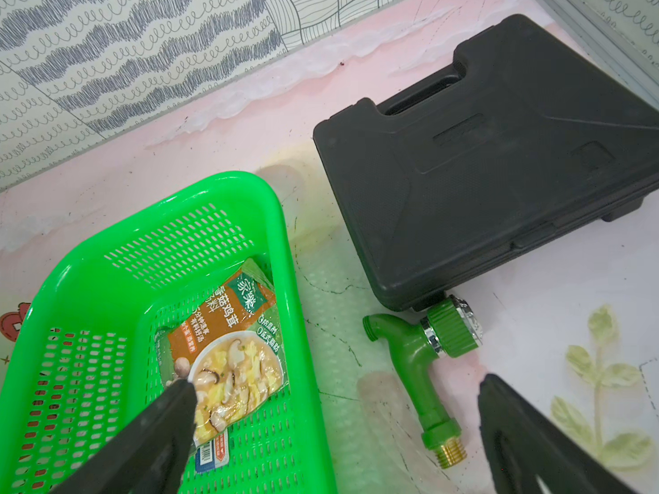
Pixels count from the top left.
To retreat from the black plastic tool case at (502, 154), should a gripper at the image's centre head left or right in the picture? -> left
If this photo were rotated a quarter turn clockwise, which part would the green perforated plastic basket at (204, 185) end up in, top or bottom? -> top
